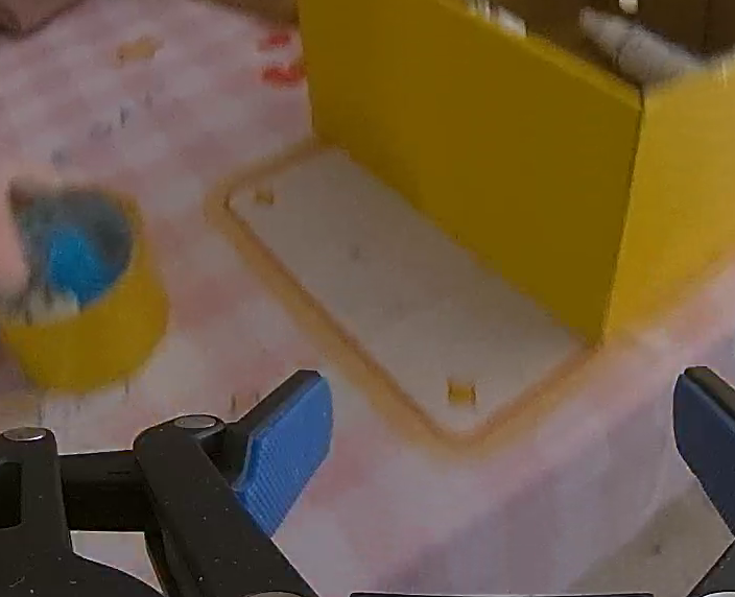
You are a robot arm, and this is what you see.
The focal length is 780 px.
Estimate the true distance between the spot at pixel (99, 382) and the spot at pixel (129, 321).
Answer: ~3.0 cm
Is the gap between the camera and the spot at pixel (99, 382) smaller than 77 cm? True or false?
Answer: True
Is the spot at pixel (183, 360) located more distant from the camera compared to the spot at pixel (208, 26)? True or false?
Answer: False
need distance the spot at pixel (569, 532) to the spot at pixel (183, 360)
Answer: ~18.0 cm
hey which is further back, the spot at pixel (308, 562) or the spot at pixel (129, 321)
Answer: The spot at pixel (129, 321)
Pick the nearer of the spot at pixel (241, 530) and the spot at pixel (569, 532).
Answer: The spot at pixel (241, 530)
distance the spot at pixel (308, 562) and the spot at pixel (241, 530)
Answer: ~18.9 cm
